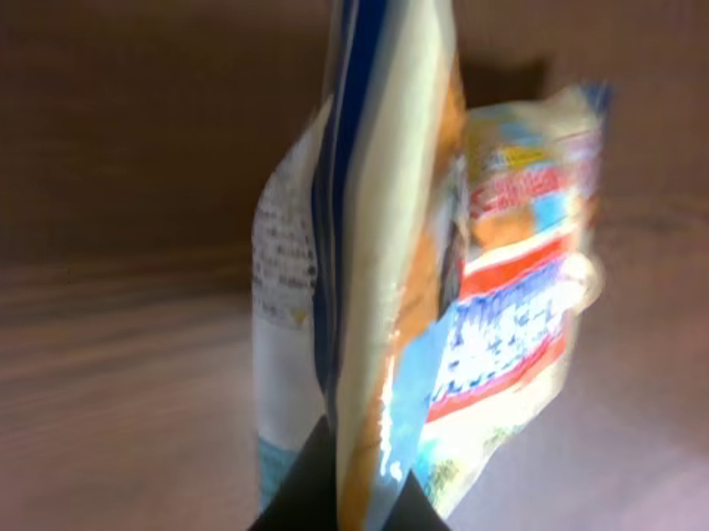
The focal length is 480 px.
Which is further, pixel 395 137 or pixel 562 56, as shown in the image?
pixel 562 56

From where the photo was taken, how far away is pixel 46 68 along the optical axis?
0.415 ft

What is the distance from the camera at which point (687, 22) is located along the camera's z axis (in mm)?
244

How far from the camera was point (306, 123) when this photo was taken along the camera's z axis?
0.16 metres

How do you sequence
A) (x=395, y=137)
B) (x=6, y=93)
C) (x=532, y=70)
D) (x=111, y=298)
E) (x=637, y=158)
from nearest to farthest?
(x=395, y=137), (x=6, y=93), (x=111, y=298), (x=532, y=70), (x=637, y=158)

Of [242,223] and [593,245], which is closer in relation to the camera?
[242,223]

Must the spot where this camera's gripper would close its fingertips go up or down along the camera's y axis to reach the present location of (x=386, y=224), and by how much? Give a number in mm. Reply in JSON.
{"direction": "up", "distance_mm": 41}

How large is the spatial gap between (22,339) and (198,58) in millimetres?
99

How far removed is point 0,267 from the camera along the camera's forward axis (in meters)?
0.13

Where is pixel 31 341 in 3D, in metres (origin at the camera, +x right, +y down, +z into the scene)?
(-0.097, 0.023, 0.141)

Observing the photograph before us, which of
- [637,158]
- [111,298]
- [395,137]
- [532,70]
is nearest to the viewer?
[395,137]

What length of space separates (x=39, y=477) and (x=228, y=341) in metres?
0.07

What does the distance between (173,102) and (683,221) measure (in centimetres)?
29.1

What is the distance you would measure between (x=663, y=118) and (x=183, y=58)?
24.4cm

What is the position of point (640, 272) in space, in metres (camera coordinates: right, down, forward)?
(0.166, 0.004, 0.279)

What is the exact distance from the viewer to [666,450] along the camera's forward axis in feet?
1.16

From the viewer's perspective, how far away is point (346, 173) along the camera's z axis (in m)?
0.08

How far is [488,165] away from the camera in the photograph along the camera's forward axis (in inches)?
6.03

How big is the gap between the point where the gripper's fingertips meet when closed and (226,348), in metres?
0.09

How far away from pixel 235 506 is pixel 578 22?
0.824 ft

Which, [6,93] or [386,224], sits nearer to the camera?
[386,224]

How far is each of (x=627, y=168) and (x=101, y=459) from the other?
27.1 centimetres

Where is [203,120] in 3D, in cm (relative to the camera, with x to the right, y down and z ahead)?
(-4.7, -4.5, 14.8)

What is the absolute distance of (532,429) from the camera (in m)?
0.27

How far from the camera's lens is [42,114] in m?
0.13

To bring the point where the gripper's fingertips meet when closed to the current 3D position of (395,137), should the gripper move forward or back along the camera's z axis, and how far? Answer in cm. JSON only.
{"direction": "back", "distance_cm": 1.8}

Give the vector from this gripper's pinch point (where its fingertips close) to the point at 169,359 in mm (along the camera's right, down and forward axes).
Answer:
(-62, -2, 68)
